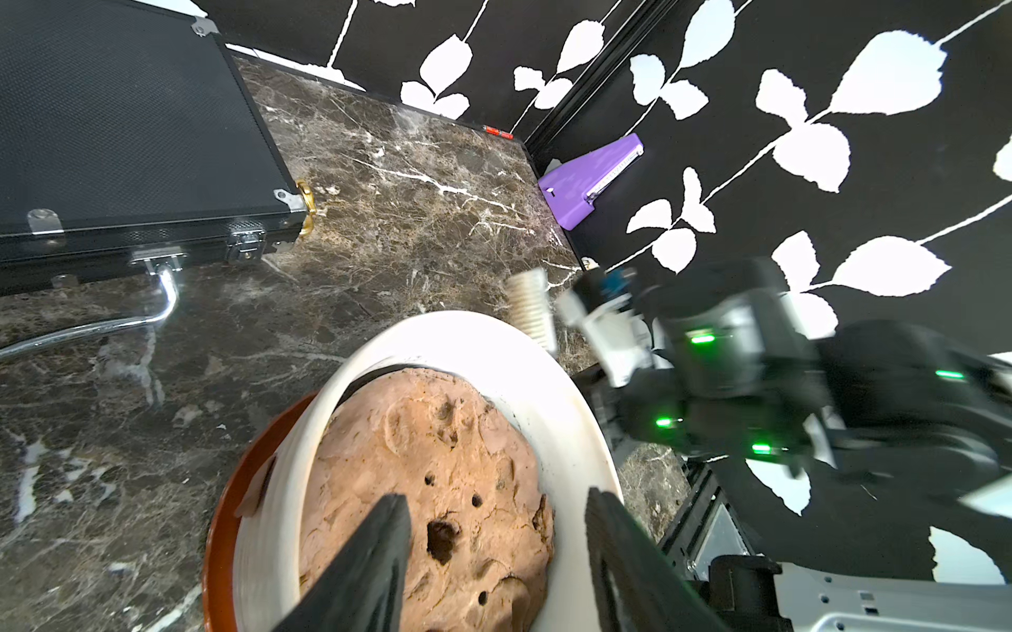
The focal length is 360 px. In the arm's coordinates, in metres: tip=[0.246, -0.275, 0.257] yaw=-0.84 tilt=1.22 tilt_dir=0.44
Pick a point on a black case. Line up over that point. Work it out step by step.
Black case: pixel (142, 163)
Going straight down, the gripper lands at: (285, 560)
Error right in the picture ≈ -0.175 m
Error up in the picture ≈ 0.206 m
Picture right, in the arm's axes = (cos(yaw), sin(yaw)) = (cos(-0.84), sin(-0.84)) = (0.667, -0.745)
Picture up, in the arm's axes = (-sin(yaw), cos(yaw)) = (0.745, 0.667)
Move = error right × picture right + error up × picture up = -0.175 × (0.667, -0.745) + 0.206 × (0.745, 0.667) = (0.037, 0.268) m
Goal = tip + move = (0.246, -0.275) + (0.037, 0.268) = (0.283, -0.007) m
Distance to move = √(0.037² + 0.268²) = 0.271 m
Lined up already (within 0.02 m)? 0.271 ≥ 0.02, so no
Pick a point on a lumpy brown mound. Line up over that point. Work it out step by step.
Lumpy brown mound: pixel (416, 437)
Going straight down, the gripper lands at: (285, 560)
Error right in the picture ≈ 0.028 m
Error up in the picture ≈ 0.054 m
Picture right, in the arm's axes = (cos(yaw), sin(yaw)) = (cos(-0.84), sin(-0.84)) = (0.667, -0.745)
Picture up, in the arm's axes = (-sin(yaw), cos(yaw)) = (0.745, 0.667)
Move = error right × picture right + error up × picture up = 0.028 × (0.667, -0.745) + 0.054 × (0.745, 0.667) = (0.059, 0.015) m
Goal = tip + move = (0.246, -0.275) + (0.059, 0.015) = (0.305, -0.260) m
Distance to move = √(0.059² + 0.015²) = 0.061 m
Lined up already (within 0.02 m)? 0.061 ≥ 0.02, so no
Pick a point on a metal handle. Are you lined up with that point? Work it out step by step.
Metal handle: pixel (114, 325)
Going straight down, the gripper lands at: (285, 560)
Error right in the picture ≈ -0.150 m
Error up in the picture ≈ 0.119 m
Picture right, in the arm's axes = (cos(yaw), sin(yaw)) = (cos(-0.84), sin(-0.84)) = (0.667, -0.745)
Picture up, in the arm's axes = (-sin(yaw), cos(yaw)) = (0.745, 0.667)
Move = error right × picture right + error up × picture up = -0.150 × (0.667, -0.745) + 0.119 × (0.745, 0.667) = (-0.011, 0.191) m
Goal = tip + move = (0.246, -0.275) + (-0.011, 0.191) = (0.235, -0.084) m
Distance to move = √((-0.011)² + 0.191²) = 0.191 m
Lined up (within 0.02 m)? 0.191 ≥ 0.02, so no
